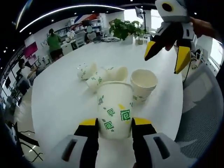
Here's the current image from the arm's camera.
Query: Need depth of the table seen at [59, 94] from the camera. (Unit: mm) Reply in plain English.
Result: The range from the camera to the table seen at [59, 94] is 298 mm.
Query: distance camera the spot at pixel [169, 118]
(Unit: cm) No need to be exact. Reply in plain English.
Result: In camera coordinates, the spot at pixel [169, 118] has a depth of 17 cm.
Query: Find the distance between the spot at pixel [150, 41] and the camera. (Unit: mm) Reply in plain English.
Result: The z-distance from the camera to the spot at pixel [150, 41] is 136 mm.
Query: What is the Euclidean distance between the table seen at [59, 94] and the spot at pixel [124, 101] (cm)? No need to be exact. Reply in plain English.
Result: Going straight from the table seen at [59, 94] to the spot at pixel [124, 101] covers 35 cm.
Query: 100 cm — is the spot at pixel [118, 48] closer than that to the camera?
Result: yep
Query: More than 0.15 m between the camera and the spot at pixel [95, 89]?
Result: yep
